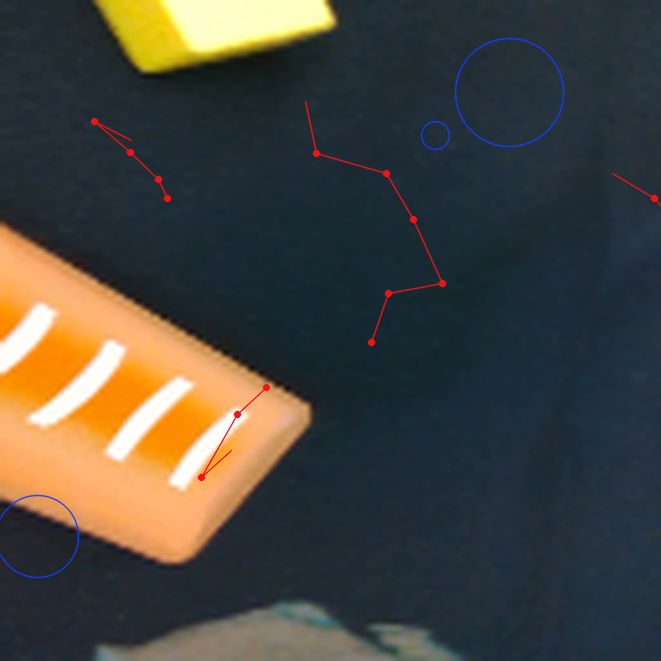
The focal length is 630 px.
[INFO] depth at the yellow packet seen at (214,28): 154 millimetres
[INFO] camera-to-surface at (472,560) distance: 217 millimetres
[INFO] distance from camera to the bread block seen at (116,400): 134 millimetres
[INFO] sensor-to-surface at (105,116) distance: 165 millimetres
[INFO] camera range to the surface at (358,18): 204 millimetres
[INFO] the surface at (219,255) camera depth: 178 millimetres
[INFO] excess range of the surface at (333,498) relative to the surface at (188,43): 40 millimetres
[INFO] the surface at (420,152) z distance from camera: 213 millimetres
